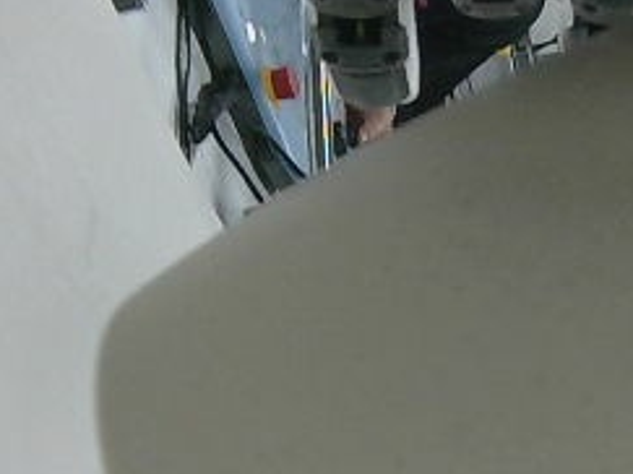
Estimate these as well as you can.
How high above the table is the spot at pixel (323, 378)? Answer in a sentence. Relative to the table, the height of the spot at pixel (323, 378) is 18.8 centimeters.
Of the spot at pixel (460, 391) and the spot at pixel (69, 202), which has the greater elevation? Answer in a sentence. Of the spot at pixel (460, 391) and the spot at pixel (69, 202), the spot at pixel (460, 391) is higher.
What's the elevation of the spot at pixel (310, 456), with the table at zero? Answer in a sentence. The spot at pixel (310, 456) is 18.5 centimeters above the table.
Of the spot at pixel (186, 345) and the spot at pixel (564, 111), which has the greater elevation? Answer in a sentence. Of the spot at pixel (186, 345) and the spot at pixel (564, 111), the spot at pixel (564, 111) is higher.
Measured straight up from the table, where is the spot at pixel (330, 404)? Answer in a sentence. Measured up from the table, the spot at pixel (330, 404) is at 18.8 centimeters.
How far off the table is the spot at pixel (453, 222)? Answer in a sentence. Relative to the table, the height of the spot at pixel (453, 222) is 20.4 centimeters.
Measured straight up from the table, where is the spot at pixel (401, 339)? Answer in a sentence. Relative to the table, the height of the spot at pixel (401, 339) is 19.7 centimeters.
